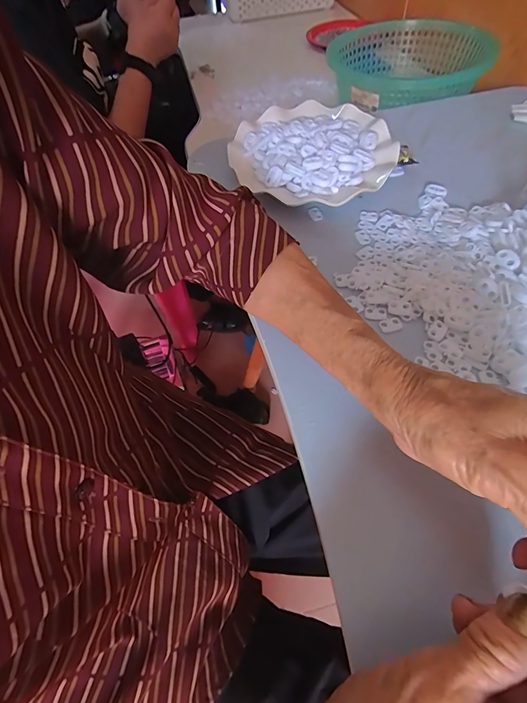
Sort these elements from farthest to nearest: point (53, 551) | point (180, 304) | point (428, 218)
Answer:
point (180, 304)
point (428, 218)
point (53, 551)

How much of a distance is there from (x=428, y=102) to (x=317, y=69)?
400 millimetres

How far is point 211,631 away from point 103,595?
13.2cm

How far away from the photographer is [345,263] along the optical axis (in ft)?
1.140

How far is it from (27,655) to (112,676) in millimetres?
99

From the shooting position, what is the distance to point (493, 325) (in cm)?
28.8

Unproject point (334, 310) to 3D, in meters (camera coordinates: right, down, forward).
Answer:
(0.046, -0.026, 0.237)

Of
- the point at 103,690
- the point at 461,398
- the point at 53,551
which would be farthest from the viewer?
the point at 103,690

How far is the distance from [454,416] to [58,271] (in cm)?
22.9

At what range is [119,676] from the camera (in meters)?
0.297

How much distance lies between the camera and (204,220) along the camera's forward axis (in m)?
0.276

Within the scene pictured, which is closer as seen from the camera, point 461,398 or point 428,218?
point 461,398

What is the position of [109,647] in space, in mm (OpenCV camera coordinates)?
(-122, 235, 295)

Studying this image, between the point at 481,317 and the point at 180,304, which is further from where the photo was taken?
the point at 180,304

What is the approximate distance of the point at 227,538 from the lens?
37.3 centimetres

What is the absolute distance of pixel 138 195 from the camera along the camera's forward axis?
0.241 m

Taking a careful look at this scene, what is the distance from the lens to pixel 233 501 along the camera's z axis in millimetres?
399

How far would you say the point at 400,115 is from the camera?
0.490m

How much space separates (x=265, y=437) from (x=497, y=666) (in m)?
0.318

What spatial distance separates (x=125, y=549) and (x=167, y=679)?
0.456 feet

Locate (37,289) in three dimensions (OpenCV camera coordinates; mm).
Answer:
(-130, -36, 214)

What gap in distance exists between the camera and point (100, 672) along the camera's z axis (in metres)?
0.295

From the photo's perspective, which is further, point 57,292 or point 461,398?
point 57,292
